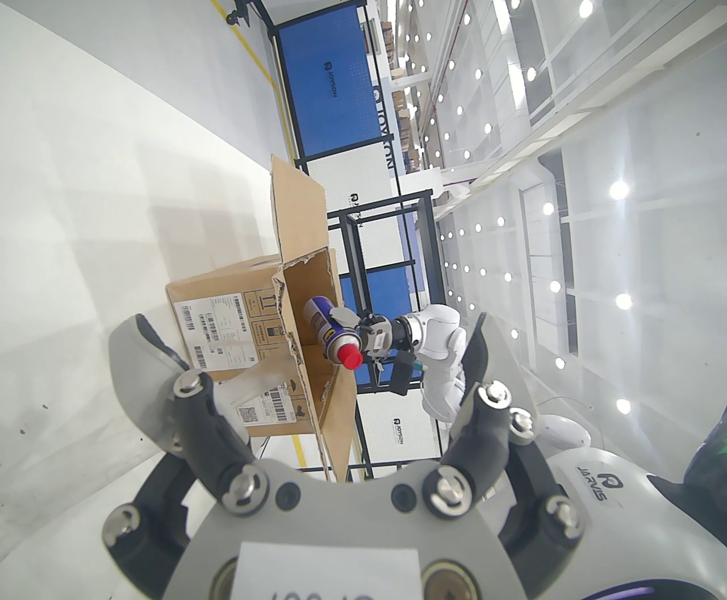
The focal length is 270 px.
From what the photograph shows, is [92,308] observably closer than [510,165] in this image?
Yes

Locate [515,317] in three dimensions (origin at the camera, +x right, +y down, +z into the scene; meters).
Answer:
(3.251, 0.239, 5.170)

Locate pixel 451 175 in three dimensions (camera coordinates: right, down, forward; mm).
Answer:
(1807, -2258, 4670)

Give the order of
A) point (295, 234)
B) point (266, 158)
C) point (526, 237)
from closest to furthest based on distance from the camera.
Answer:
point (295, 234) → point (266, 158) → point (526, 237)

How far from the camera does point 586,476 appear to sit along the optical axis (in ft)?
1.334

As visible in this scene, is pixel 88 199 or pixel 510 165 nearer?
pixel 88 199

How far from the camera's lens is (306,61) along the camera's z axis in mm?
2946

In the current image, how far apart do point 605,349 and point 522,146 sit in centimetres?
314.3

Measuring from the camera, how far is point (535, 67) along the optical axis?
11.557ft

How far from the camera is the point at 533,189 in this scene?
14.221ft

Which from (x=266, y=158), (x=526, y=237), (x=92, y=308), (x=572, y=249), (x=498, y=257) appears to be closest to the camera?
(x=92, y=308)

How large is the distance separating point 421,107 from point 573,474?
6.218 m

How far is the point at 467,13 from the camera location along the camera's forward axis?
371.7 cm

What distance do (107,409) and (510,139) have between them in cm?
542.9

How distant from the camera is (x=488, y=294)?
18.858ft

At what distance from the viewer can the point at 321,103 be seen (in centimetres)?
301.4

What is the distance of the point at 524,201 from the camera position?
4.560 m

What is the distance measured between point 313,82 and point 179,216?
3.532 metres

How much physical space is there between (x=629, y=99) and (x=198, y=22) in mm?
4412

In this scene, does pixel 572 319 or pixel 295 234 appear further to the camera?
pixel 572 319

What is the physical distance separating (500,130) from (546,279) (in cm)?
255.3

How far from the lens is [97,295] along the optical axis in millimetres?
258

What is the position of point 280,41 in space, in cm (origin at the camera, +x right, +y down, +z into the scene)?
(-77.1, -301.5, 294.0)
